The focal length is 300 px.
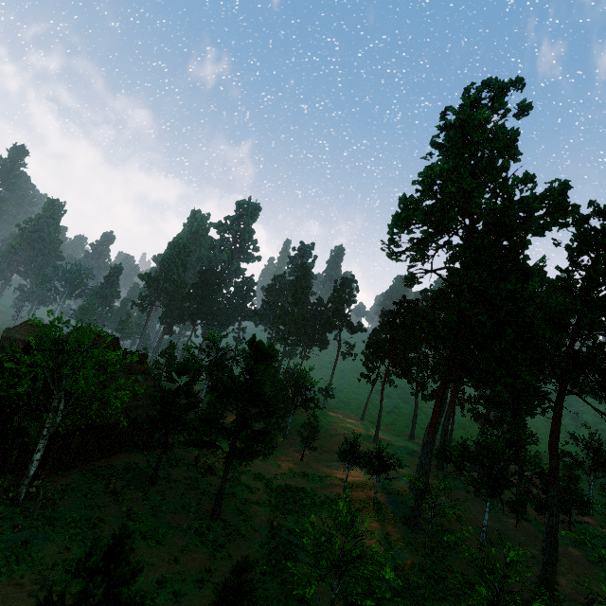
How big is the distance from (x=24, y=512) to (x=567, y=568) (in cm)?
4023

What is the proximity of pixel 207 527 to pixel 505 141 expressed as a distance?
166ft

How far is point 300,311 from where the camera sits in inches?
3137

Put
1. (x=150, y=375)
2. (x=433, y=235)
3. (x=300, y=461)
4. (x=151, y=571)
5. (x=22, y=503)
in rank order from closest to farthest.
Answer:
(x=151, y=571), (x=22, y=503), (x=150, y=375), (x=433, y=235), (x=300, y=461)

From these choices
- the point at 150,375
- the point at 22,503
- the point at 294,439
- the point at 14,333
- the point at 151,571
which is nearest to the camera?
the point at 151,571

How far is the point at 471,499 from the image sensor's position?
35.2 m

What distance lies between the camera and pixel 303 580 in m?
10.8

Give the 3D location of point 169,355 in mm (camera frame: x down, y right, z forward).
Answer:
(10542, -26877, 60781)

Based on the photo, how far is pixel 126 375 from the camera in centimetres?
2742

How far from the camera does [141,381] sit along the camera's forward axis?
28969 millimetres

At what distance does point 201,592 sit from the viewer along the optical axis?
44.1 ft

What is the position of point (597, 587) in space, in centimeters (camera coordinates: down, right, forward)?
(2276, 2359, 2423)

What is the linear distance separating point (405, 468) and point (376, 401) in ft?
116

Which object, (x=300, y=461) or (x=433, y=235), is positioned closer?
(x=433, y=235)

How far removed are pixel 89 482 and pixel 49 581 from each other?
8414mm

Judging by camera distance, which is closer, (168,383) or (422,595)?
(422,595)

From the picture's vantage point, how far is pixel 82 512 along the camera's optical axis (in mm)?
16953

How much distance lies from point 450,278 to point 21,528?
1806 inches

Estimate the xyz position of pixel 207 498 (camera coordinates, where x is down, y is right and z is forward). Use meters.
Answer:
(13.48, -6.56, 20.89)

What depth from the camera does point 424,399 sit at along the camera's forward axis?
98.7 feet

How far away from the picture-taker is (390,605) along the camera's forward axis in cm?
1568

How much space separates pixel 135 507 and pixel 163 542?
12.5ft

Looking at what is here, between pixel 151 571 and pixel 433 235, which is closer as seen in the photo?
pixel 151 571
